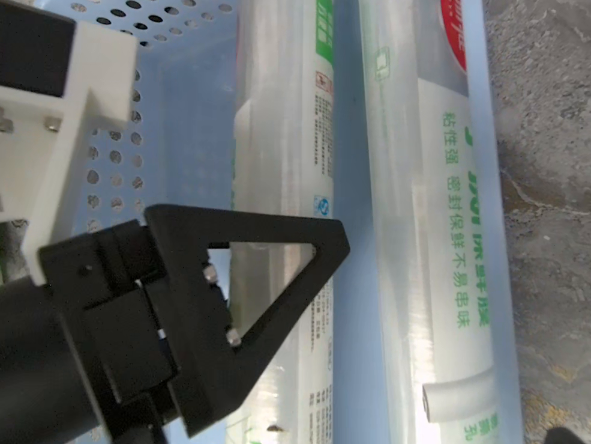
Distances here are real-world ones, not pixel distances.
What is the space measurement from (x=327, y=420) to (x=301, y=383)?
23 mm

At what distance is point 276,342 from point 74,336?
2.36 inches

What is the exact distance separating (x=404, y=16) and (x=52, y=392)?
17.8cm

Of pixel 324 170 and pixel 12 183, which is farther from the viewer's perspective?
pixel 324 170

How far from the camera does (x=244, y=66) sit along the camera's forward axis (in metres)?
0.19

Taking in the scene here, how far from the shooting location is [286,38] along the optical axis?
7.22 inches

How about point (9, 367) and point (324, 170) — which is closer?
point (9, 367)

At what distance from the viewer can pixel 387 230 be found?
169mm

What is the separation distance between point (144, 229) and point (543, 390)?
177 mm

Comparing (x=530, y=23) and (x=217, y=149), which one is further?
(x=217, y=149)

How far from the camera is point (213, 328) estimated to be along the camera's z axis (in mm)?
135

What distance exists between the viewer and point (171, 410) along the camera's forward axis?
0.13m

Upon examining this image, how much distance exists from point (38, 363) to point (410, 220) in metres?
0.13

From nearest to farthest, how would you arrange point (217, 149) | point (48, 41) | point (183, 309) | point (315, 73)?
point (183, 309), point (48, 41), point (315, 73), point (217, 149)

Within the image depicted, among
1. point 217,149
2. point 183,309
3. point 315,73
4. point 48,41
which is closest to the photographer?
point 183,309

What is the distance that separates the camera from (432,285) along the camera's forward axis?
6.05 inches

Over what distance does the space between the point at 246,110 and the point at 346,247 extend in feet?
0.24

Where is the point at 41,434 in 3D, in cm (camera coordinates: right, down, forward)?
(-7.8, 6.2, 14.0)

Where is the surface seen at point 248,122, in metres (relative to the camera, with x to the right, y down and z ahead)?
(-0.019, -0.041, 0.184)

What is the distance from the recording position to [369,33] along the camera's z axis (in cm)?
18.0

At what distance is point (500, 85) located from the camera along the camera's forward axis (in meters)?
0.19

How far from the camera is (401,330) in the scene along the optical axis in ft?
0.53

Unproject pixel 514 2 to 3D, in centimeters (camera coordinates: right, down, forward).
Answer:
(10.7, -10.0, 18.3)
